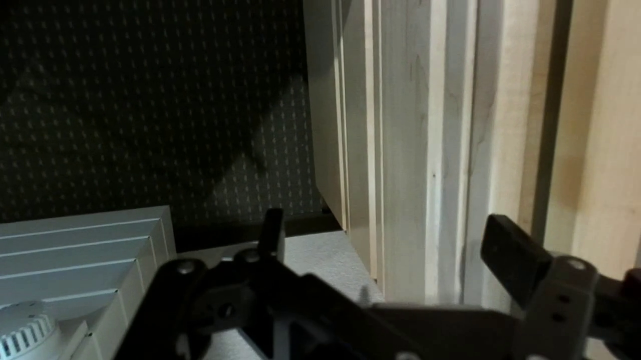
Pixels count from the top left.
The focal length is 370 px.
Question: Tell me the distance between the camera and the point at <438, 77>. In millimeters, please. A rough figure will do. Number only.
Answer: 232

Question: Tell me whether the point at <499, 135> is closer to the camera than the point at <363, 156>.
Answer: yes

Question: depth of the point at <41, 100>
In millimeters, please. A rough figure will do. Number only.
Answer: 763

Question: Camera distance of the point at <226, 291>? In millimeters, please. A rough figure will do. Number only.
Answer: 111

